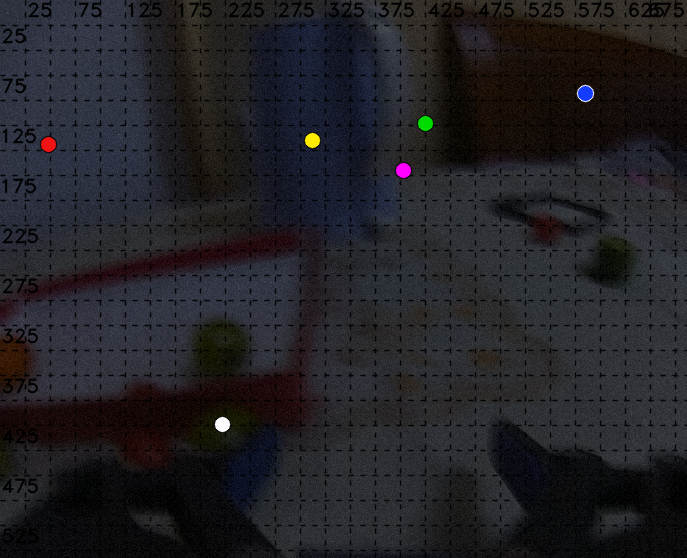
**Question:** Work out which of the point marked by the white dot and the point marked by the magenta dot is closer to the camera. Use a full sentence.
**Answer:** Between the point marked by the white dot and the point marked by the magenta dot, the one that comes first in depth is the point marked by the white dot.

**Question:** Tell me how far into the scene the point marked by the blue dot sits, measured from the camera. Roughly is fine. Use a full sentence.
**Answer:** From the viewpoint of this photo, the point marked by the blue dot is 1.05 m away.

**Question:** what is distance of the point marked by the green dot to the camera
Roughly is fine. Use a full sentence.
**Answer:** The camera depth at the point marked by the green dot is 1.05 m.

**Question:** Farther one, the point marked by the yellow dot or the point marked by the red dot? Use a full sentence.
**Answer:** From the camera's viewpoint, the farther of the point marked by the yellow dot and the point marked by the red dot is the point marked by the red dot.

